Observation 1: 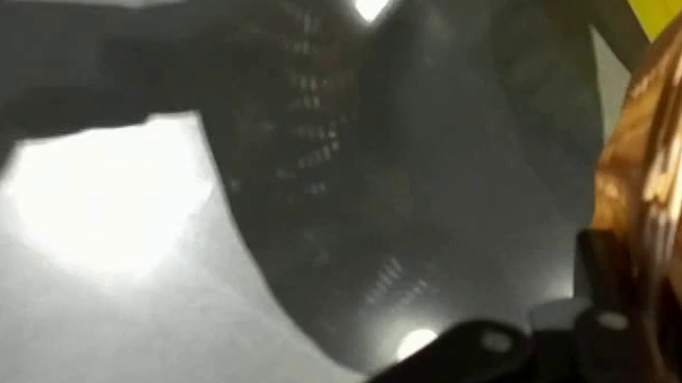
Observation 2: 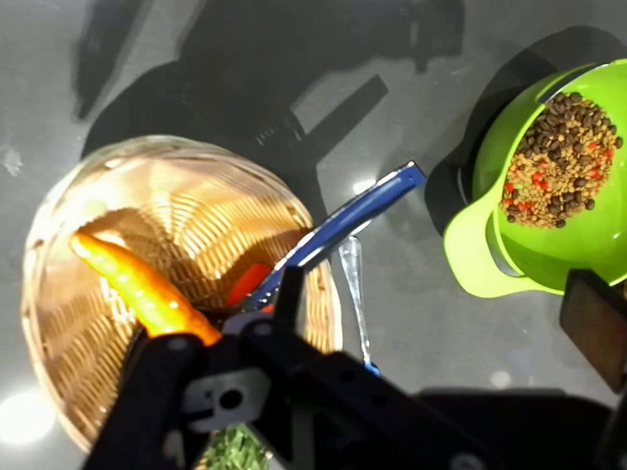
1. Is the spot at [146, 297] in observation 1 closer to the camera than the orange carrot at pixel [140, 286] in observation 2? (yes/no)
No.
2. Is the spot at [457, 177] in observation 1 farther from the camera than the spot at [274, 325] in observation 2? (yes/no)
Yes.
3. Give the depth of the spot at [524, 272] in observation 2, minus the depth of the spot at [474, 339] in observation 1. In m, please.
0.266
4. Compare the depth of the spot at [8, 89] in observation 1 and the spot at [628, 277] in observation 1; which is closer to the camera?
spot at [628, 277] in observation 1
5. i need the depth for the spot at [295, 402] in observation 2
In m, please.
0.095
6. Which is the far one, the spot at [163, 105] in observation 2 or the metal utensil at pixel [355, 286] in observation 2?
metal utensil at pixel [355, 286] in observation 2
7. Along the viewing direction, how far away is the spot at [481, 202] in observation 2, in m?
0.341
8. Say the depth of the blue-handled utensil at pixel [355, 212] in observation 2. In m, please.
0.256
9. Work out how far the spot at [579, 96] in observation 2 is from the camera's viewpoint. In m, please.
0.397
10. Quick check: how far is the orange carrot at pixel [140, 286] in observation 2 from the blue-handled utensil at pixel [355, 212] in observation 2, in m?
0.118
